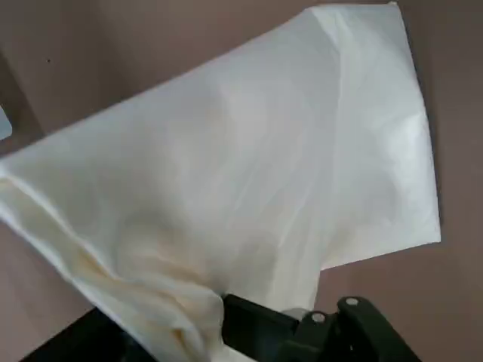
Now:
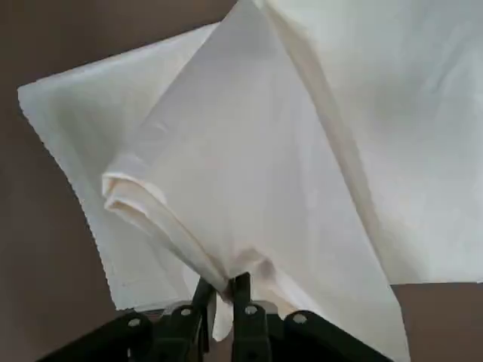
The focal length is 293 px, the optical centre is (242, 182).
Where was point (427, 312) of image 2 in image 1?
[386, 270]
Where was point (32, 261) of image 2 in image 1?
hidden
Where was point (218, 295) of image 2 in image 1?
moved
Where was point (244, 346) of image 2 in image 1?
on the gripper
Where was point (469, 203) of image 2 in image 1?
[401, 185]
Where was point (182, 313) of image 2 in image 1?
on the gripper
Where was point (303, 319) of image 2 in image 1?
on the gripper
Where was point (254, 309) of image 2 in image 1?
on the gripper
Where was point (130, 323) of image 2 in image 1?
on the gripper
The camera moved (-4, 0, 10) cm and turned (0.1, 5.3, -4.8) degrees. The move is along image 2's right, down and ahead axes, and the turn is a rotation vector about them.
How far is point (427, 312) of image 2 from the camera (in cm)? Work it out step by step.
In image 1: (386, 270)
Lens distortion: small
Without the rotation = (386, 270) rotated by (-0.1, -5.3, 4.8) degrees = (346, 277)
Shift in x = 346 − 427 = -81 px
Pixels from centre = 346 − 242 = 104 px
Depth = (focal length × move right − pixels from centre × move ahead) ÷ shift = (293 × (-4) − 104 × 10) ÷ (-81) = (-1172 − 1040) ÷ (-81) = -2212 ÷ (-81) = 27.3 cm
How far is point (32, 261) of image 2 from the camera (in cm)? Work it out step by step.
In image 1: hidden, so can't triangulate
Estimated depth ≈ 31.6 cm
